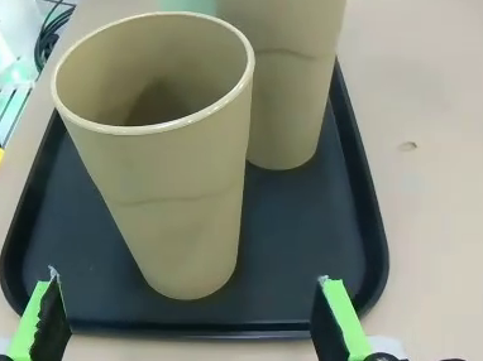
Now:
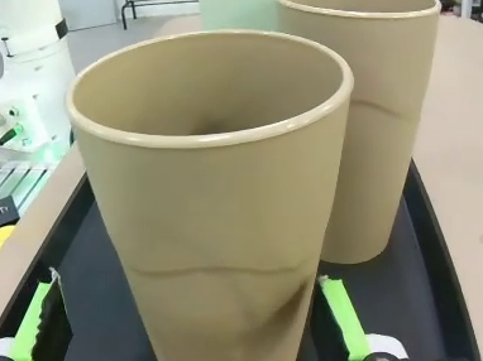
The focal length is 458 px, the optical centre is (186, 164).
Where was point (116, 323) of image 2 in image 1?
[99, 232]
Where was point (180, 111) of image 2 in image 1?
[134, 75]
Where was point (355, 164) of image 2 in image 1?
[280, 96]
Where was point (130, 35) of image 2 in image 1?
out of view
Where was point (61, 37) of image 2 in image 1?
out of view
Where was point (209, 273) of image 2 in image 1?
[162, 203]
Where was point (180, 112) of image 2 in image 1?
[134, 75]
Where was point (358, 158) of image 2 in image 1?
[282, 92]
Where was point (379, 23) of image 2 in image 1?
out of view
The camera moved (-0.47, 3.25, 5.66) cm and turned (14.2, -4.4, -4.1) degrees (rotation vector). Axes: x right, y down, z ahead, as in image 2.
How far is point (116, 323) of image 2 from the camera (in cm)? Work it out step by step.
Match in image 1: (99, 232)
Lens distortion: too large to triangulate
Depth by eye ≈ 25.1 cm
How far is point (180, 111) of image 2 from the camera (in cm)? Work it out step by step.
Match in image 1: (134, 75)
Lens distortion: small
With the camera's turn undone = (134, 75) rotated by (-14.2, 4.4, 4.1) degrees = (172, 188)
Disparity in y = 188 − 111 = 77 px
Pixels from centre = 188 − 164 = 24 px
Depth = (focal length × move down − pixels from centre × move ahead) ÷ disparity = (458 × 3.25 − 24 × 5.66) ÷ 77 = (1488.5 − 135.84) ÷ 77 = 1352.66 ÷ 77 = 17.6 cm
